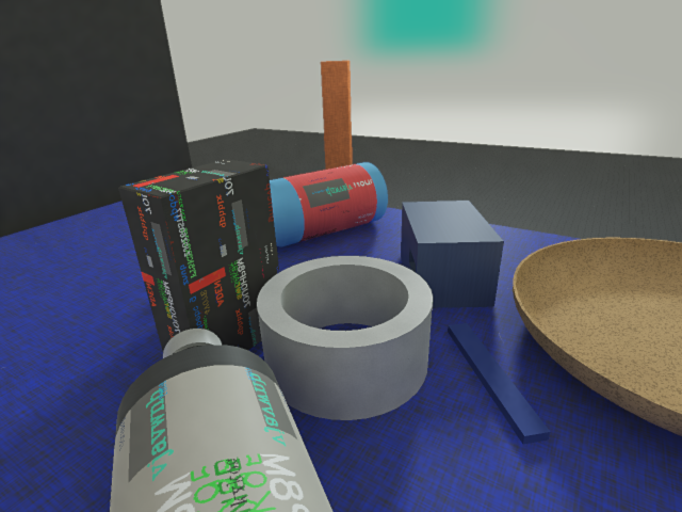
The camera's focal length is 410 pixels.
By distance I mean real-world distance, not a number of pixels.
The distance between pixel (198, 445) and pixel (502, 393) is 16.7 cm.
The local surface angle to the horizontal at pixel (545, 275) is 42°.
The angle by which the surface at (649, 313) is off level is 0°.
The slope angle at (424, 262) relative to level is 90°.
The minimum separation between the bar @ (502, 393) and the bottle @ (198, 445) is 10.9 cm.
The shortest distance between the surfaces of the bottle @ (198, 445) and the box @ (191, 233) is 1.4 cm.
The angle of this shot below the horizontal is 25°.
